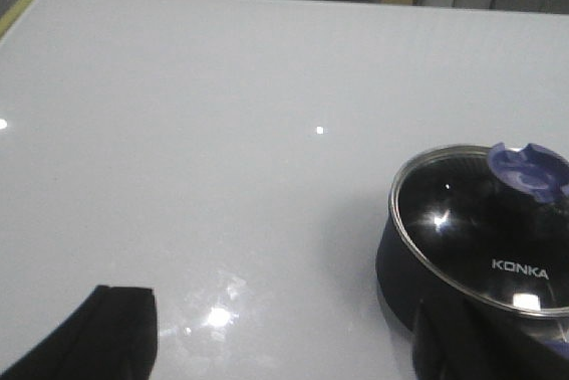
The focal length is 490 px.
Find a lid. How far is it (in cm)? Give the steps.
Location: (503, 221)
Edge pixels: (499, 144), (499, 306)
Apparent span = 306 - 144 = 162 px
Physical span ~ 11.4 cm
Depth = focal length * physical span / apparent span = 490 * 11.4 / 162 = 34.5 cm
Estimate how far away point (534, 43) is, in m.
0.771
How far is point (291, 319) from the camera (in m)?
0.402
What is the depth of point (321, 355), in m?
0.382
